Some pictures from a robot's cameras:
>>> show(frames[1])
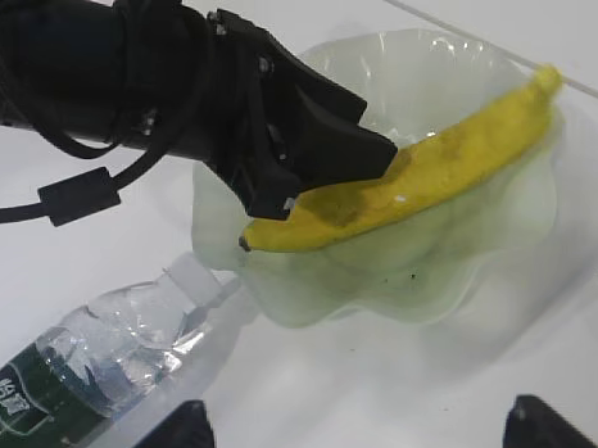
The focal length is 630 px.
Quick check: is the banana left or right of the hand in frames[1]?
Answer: Right
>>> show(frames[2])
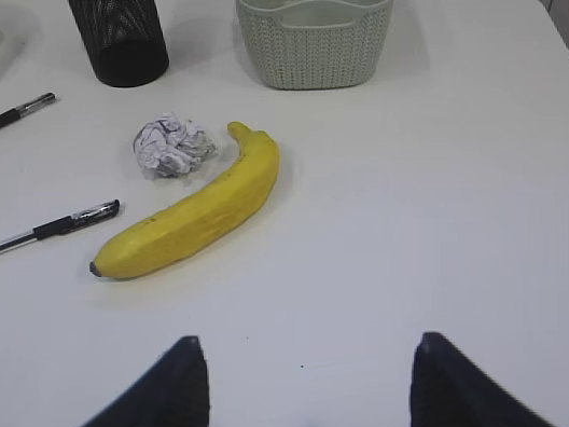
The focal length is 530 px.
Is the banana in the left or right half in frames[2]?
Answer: Left
